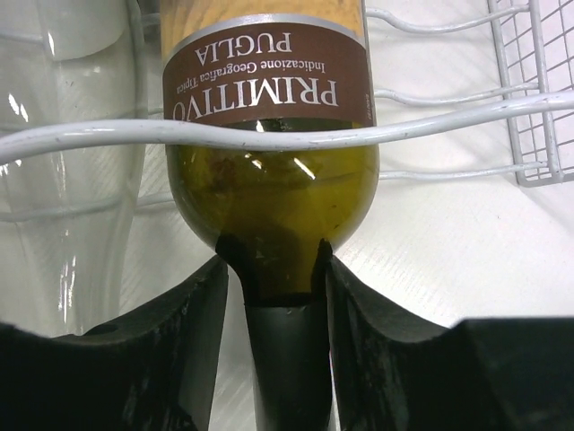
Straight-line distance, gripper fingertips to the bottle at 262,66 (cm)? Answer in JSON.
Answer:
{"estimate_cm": 8.2}
